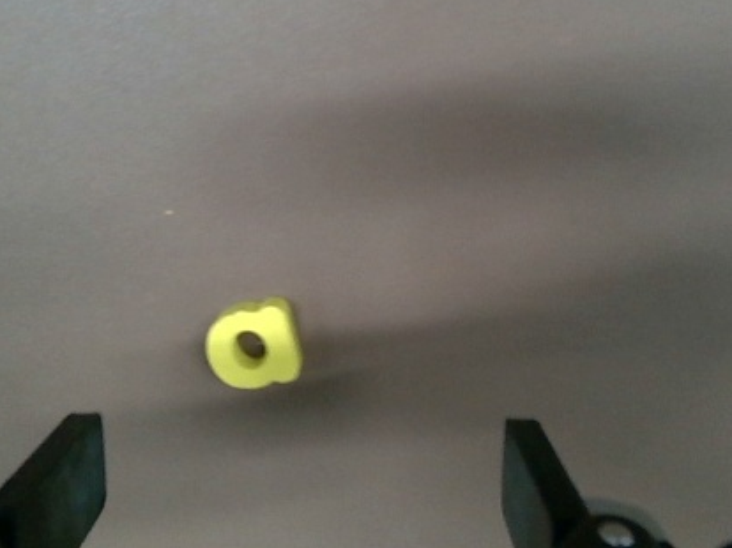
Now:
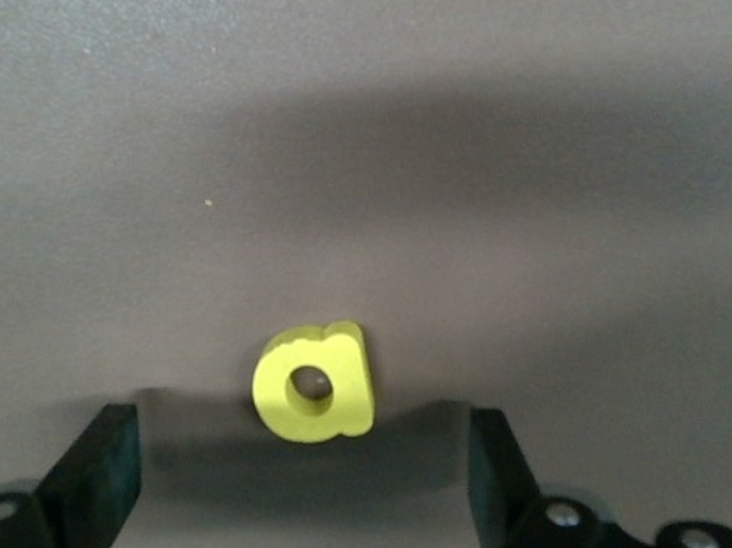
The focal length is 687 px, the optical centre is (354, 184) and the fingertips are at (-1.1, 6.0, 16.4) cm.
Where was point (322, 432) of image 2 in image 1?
[260, 380]
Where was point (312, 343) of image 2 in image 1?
[249, 314]
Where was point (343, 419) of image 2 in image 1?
[276, 371]
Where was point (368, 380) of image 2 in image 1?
[296, 341]
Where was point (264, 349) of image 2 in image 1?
[215, 318]
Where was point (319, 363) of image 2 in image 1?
[255, 329]
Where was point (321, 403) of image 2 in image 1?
[258, 359]
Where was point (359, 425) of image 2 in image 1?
[288, 374]
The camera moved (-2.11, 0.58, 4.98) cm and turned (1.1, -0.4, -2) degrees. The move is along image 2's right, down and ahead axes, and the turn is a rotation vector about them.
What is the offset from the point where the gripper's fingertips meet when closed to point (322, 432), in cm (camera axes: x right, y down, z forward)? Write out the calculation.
In image 1: (260, 380)
Lens distortion: small
With the camera's turn undone = (260, 380) rotated by (-1.1, 0.4, 2) degrees = (257, 391)
Disparity in x = 257 − 322 = -65 px
Pixels from centre = 257 − 354 = -97 px
Depth = (focal length × move right − pixels from centre × move ahead) / disparity = (687 × (-2.11) − (-97) × 4.98) / (-65) = (-1449.57 − (-483.06)) / (-65) = -966.51 / (-65) = 14.9 cm
Right of the camera = (x − centre x) × depth / focal length = (322 − 354) × 14.9 / 687 = -0.7 cm
Down from the camera = (y − centre y) × depth / focal length = (432 − 184) × 14.9 / 687 = 5.4 cm
Offset = (right, down, depth) − fingertips = (-0.7, 5.4, 14.9) − (-1.1, 6.0, 16.4) = (0.4, -0.6, -1.5) cm
Between the fingers? yes
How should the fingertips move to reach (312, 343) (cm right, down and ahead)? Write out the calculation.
In image 1: (249, 314)
Lens distortion: small
With the camera's turn undone = (249, 314) rotated by (-1.1, 0.4, 2) degrees = (249, 324)
Disparity in x = 249 − 312 = -63 px
Pixels from centre = 249 − 354 = -105 px
Depth = (focal length × move right − pixels from centre × move ahead) / disparity = (687 × (-2.11) − (-105) × 4.98) / (-63) = (-1449.57 − (-522.9)) / (-63) = -926.67 / (-63) = 14.7 cm
Right of the camera = (x − centre x) × depth / focal length = (312 − 354) × 14.7 / 687 = -0.9 cm
Down from the camera = (y − centre y) × depth / focal length = (343 − 184) × 14.7 / 687 = 3.4 cm
Offset = (right, down, depth) − fingertips = (-0.9, 3.4, 14.7) − (-1.1, 6.0, 16.4) = (0.2, -2.6, -1.7) cm
Between the fingers? no
